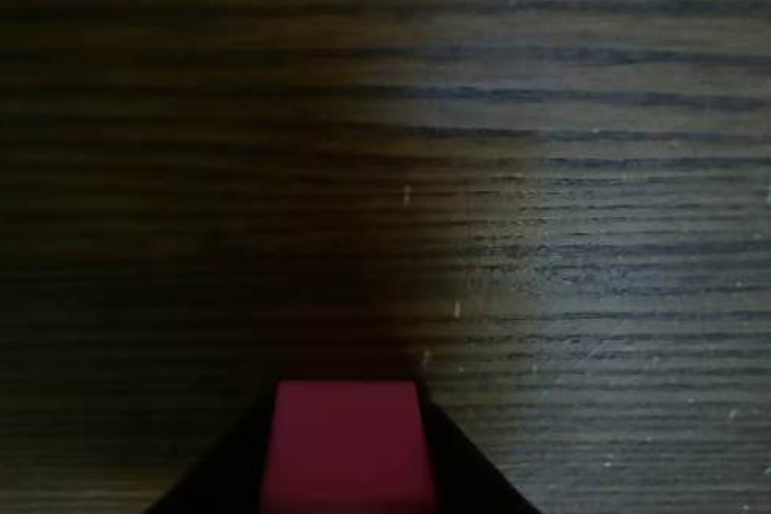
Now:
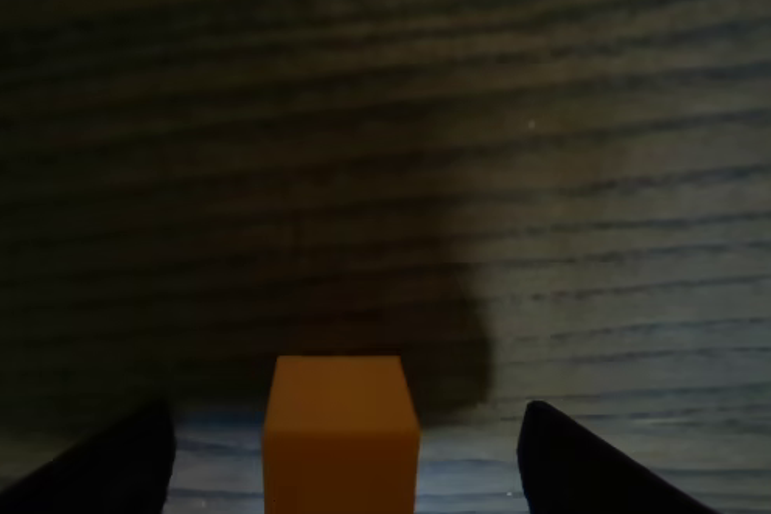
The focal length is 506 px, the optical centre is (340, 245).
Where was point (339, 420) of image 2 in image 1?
moved
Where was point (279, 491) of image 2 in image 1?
moved
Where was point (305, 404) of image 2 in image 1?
moved
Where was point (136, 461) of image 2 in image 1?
on the gripper
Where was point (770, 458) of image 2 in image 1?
out of view
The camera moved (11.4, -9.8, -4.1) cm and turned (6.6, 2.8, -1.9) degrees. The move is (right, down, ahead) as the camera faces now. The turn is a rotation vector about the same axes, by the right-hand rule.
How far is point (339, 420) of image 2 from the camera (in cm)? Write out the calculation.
Match in image 1: it moved, so can't triangulate
Depth by eye ~ 8.6 cm
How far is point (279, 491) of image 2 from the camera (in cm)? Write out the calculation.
Match in image 1: it moved, so can't triangulate
Depth by eye ~ 8.4 cm
